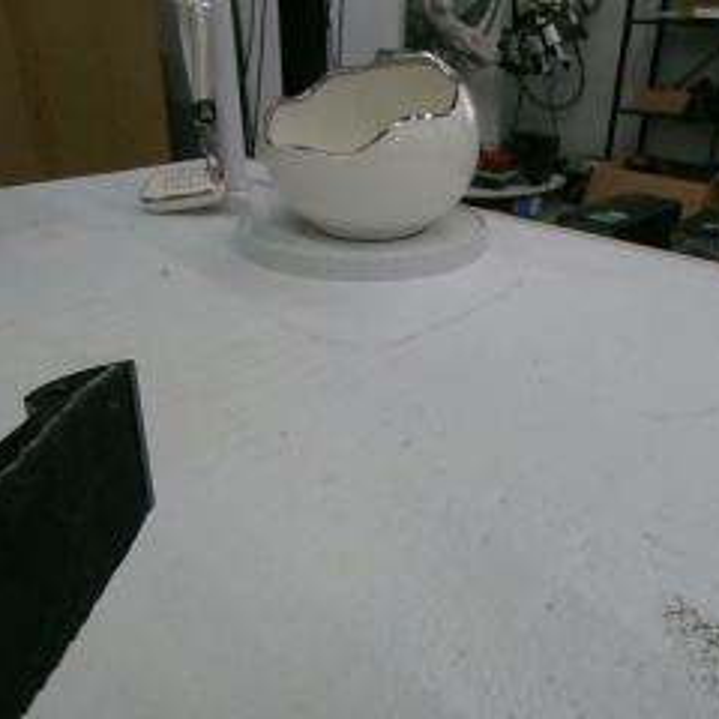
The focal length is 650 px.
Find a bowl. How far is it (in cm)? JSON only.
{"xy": [387, 157], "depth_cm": 35.2}
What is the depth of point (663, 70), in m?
3.00
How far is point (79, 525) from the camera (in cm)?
7.5
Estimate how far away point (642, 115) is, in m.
2.90
